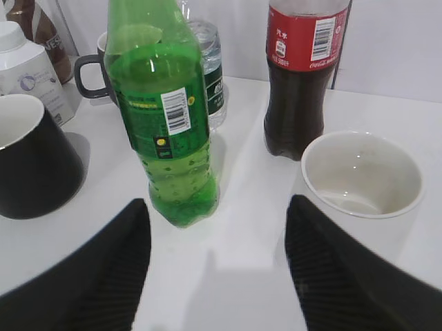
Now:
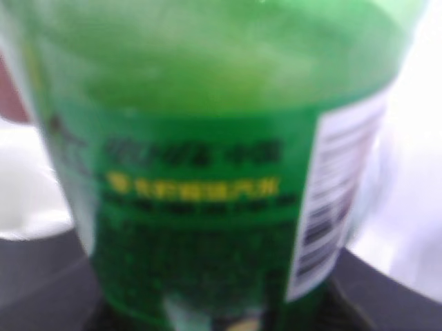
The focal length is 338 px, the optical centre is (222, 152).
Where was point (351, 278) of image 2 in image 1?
on the gripper
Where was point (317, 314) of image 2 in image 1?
on the gripper
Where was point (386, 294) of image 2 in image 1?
on the gripper
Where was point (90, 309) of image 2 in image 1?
on the gripper
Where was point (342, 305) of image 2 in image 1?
on the gripper
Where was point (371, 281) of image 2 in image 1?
on the gripper
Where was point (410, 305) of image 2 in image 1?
on the gripper
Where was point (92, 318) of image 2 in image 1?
on the gripper
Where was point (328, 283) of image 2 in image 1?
on the gripper
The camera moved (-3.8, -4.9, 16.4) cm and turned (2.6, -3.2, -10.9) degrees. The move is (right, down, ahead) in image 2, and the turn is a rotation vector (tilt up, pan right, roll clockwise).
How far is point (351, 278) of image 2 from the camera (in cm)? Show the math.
Match in image 1: it moves with the camera, so can't triangulate
Estimated depth ≈ 7.2 cm
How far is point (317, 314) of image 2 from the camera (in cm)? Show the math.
Match in image 1: it moves with the camera, so can't triangulate
Estimated depth ≈ 7.0 cm
